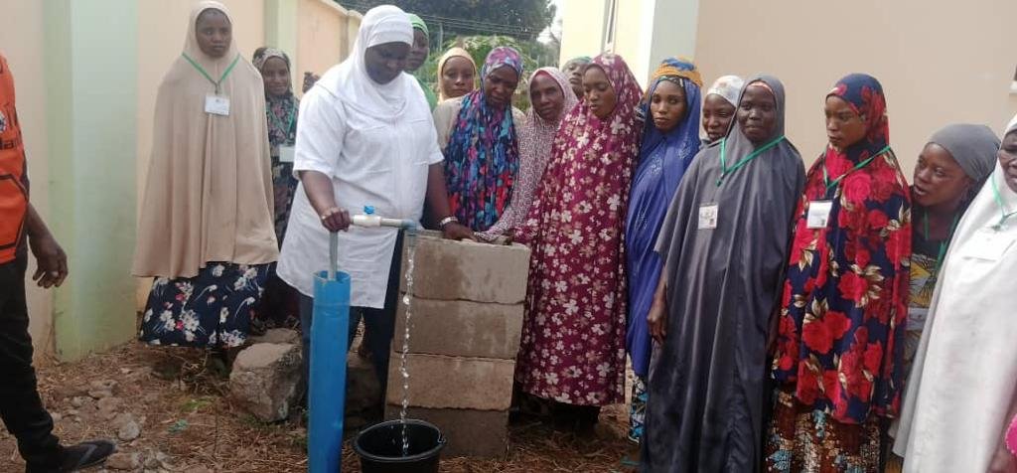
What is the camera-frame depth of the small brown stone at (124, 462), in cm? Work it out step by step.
Edges: (104, 462), (140, 462)
Physical size across the view: about 14.2 cm
Size in the image = 140 - 104 = 36 px
Focal length: about 710 px
Depth = focal length * physical size / size in the image = 710 * 14.2 / 36 = 280.1 cm
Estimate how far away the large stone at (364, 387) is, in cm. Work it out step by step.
Edges: (354, 352), (352, 415)
Physical size across the view: about 29.8 cm
Size in the image = sqrt((354 - 352)^2 + (415 - 352)^2) = 63 px
Depth = focal length * physical size / size in the image = 710 * 29.8 / 63 = 335.8 cm
